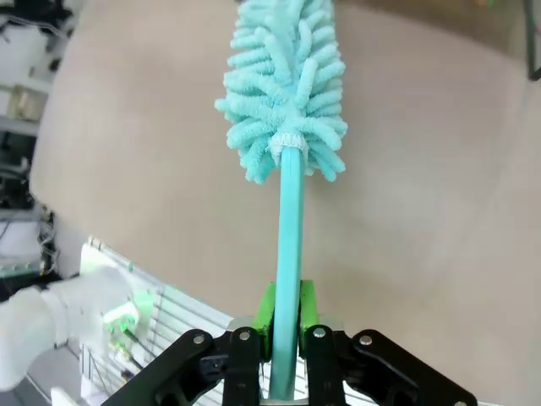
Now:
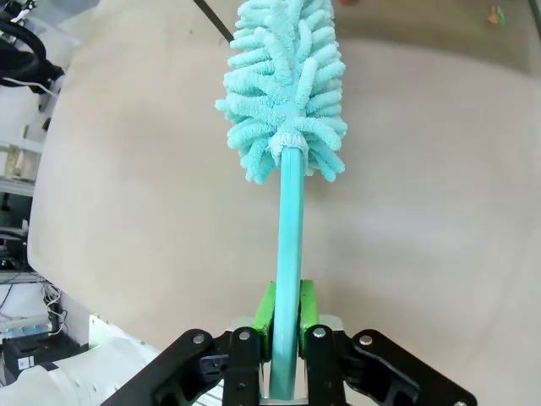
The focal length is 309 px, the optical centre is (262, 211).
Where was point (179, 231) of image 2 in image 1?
[175, 161]
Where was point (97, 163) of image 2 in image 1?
[104, 99]
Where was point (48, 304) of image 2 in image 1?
[41, 244]
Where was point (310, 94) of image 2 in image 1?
moved
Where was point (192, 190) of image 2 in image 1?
[190, 125]
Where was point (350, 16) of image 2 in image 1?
out of view
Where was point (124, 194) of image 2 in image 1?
[127, 127]
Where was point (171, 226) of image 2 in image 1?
[168, 156]
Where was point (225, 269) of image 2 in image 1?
[212, 196]
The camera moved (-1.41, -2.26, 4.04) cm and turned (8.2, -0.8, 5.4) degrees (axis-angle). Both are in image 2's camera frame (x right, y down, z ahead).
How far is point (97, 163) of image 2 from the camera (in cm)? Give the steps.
Same point in image 1: (104, 99)
Lens distortion: too large to triangulate
Estimated depth: about 45.7 cm
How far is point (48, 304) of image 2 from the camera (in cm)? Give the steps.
Same point in image 1: (41, 244)
Lens distortion: too large to triangulate
Estimated depth: about 177.8 cm
